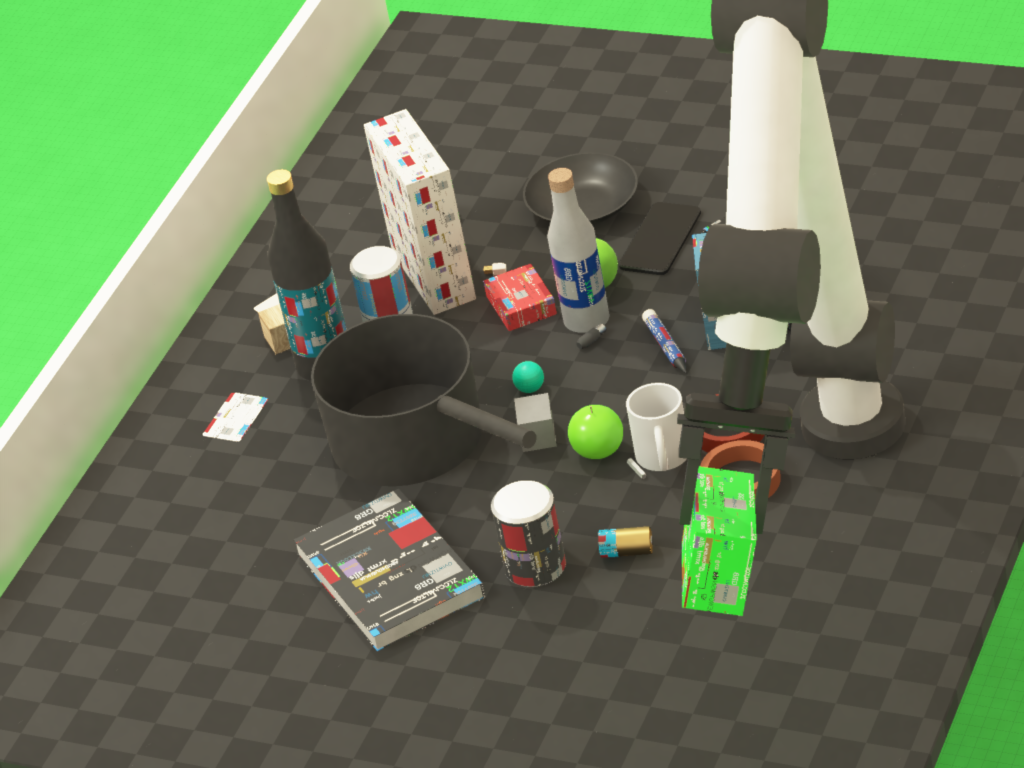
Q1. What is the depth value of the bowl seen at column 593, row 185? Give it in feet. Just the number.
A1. 15.7

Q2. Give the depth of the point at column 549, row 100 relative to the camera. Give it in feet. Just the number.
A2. 16.2

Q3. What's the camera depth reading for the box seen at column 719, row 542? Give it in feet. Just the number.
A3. 12.1

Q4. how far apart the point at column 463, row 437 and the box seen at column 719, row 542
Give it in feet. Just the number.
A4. 2.4

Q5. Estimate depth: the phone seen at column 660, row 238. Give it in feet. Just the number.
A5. 15.3

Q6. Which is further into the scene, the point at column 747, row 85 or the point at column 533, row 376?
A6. point at column 533, row 376

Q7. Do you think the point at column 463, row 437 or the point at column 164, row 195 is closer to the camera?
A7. point at column 463, row 437

